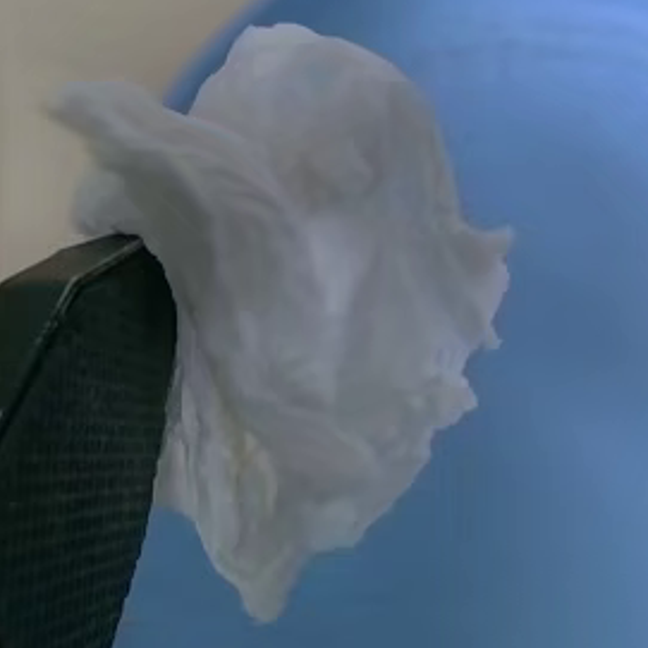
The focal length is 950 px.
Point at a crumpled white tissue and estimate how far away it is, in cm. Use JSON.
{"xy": [297, 269], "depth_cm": 9.4}
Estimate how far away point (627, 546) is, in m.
0.152
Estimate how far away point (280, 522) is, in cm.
9.6
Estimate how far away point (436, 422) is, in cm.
10.5
